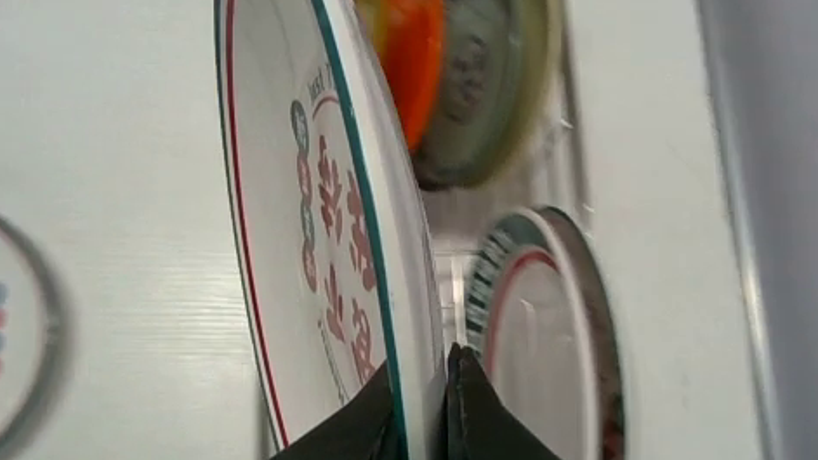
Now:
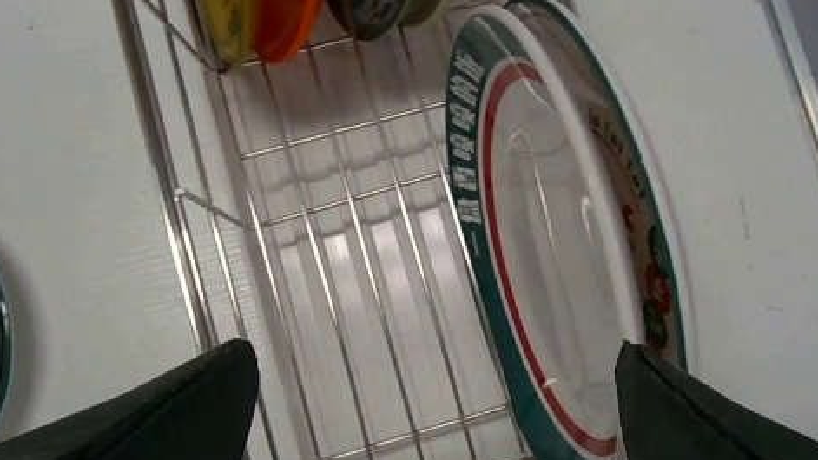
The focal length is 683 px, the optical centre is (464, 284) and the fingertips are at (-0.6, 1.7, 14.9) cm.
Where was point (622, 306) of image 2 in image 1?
[588, 448]
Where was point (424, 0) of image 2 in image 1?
[477, 176]
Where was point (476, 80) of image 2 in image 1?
[504, 248]
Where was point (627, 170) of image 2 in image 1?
[608, 350]
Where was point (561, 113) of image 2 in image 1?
[567, 297]
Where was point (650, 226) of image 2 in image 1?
[616, 394]
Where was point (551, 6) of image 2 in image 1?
[572, 221]
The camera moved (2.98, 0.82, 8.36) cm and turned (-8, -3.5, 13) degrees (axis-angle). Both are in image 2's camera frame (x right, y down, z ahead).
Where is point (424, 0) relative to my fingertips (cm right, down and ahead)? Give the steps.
In image 1: (477, 176)
Lens distortion: small
Without the rotation = (477, 176) rotated by (8, 3.5, -13) degrees = (483, 71)
Shift in y = 71 - 0 = 71 px
Pixels from centre = 71 - 284 = -213 px
Depth = (focal length * move down - pixels from centre * move ahead) / shift = (683 * 0.82 - (-213) * 8.36) / 71 = (560.06 - (-1780.68)) / 71 = 2340.74 / 71 = 33.0 cm
Right of the camera = (x - centre x) * depth / focal length = (424 - 464) * 33.0 / 683 = -1.9 cm
Down from the camera = (y - centre y) * depth / focal length = (0 - 284) * 33.0 / 683 = -13.7 cm
From the fingertips = (right, down, depth) - fingertips = (-1.9, -13.7, 33.0) - (-0.6, 1.7, 14.9) = (-1.3, -15.4, 18.1) cm
Is that point where the fingertips would close? no
